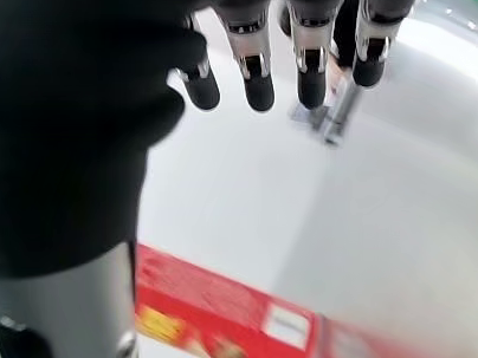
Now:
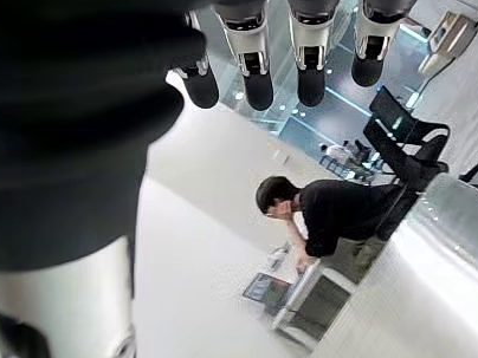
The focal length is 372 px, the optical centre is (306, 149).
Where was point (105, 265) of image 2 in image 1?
on the gripper
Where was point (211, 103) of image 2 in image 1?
on the gripper
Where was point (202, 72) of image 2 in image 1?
on the gripper
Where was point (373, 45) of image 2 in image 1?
on the gripper
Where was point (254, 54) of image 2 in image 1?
on the gripper
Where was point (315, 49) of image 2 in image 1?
on the gripper
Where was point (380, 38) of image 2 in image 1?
on the gripper
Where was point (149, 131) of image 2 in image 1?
on the gripper
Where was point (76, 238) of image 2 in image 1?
on the gripper
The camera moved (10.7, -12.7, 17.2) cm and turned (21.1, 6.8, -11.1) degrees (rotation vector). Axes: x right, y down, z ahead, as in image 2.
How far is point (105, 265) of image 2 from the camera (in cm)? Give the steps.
Match in image 1: it moves with the camera, so can't triangulate
Depth ≈ 6.0 cm
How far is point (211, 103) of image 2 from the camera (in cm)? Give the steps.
Match in image 1: it moves with the camera, so can't triangulate
Depth ≈ 19.7 cm
